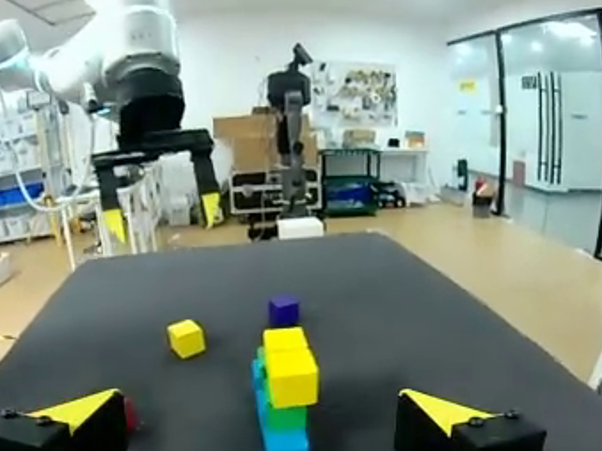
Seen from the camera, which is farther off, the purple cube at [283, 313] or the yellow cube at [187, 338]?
purple cube

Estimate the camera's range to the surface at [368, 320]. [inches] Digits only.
18.7

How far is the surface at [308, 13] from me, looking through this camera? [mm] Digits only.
4219

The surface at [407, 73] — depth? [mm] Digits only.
4656

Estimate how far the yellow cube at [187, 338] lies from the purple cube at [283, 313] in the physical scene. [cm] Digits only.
12.6

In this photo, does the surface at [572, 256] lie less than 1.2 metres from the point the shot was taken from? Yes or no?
no

